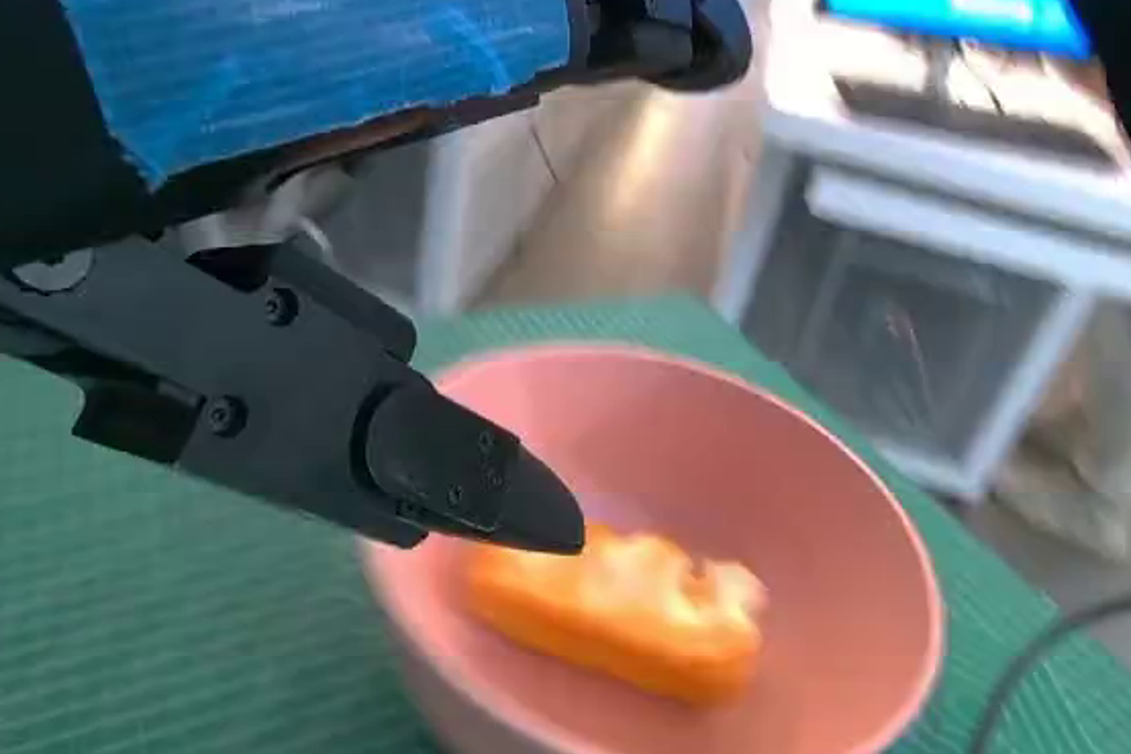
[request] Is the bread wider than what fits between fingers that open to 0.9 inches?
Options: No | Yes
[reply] Yes
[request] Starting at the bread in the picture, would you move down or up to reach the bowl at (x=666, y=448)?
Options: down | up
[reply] up
